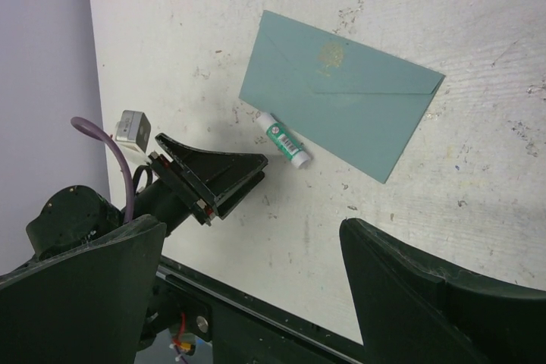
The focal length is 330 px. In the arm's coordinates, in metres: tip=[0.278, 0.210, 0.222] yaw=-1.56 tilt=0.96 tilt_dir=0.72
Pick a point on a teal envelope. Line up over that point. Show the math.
Teal envelope: pixel (349, 95)
Spot straight below the gripper: (410, 168)
Gap right in the picture ≈ -0.065 m
Gap up in the picture ≈ 0.069 m
Picture right, in the arm's axes = (cos(yaw), sin(yaw)) = (cos(-1.56), sin(-1.56)) = (0.011, -1.000)
Picture up, in the arm's axes = (-sin(yaw), cos(yaw)) = (1.000, 0.011)
Move = gap right × picture right + gap up × picture up = -0.065 × (0.011, -1.000) + 0.069 × (1.000, 0.011) = (0.068, 0.066) m
Target = tip + move = (0.278, 0.210) + (0.068, 0.066) = (0.346, 0.276) m
Distance to move = √(0.068² + 0.066²) = 0.095 m
Already lined up (within 0.02 m)? 0.095 ≥ 0.02, so no
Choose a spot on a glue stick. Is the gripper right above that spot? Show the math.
Glue stick: pixel (278, 134)
Spot straight below the gripper: (410, 168)
Gap right in the picture ≈ -0.148 m
Gap up in the picture ≈ 0.026 m
Picture right, in the arm's axes = (cos(yaw), sin(yaw)) = (cos(-1.56), sin(-1.56)) = (0.011, -1.000)
Picture up, in the arm's axes = (-sin(yaw), cos(yaw)) = (1.000, 0.011)
Move = gap right × picture right + gap up × picture up = -0.148 × (0.011, -1.000) + 0.026 × (1.000, 0.011) = (0.024, 0.148) m
Target = tip + move = (0.278, 0.210) + (0.024, 0.148) = (0.302, 0.358) m
Distance to move = √(0.024² + 0.148²) = 0.150 m
Lined up (within 0.02 m)? 0.150 ≥ 0.02, so no
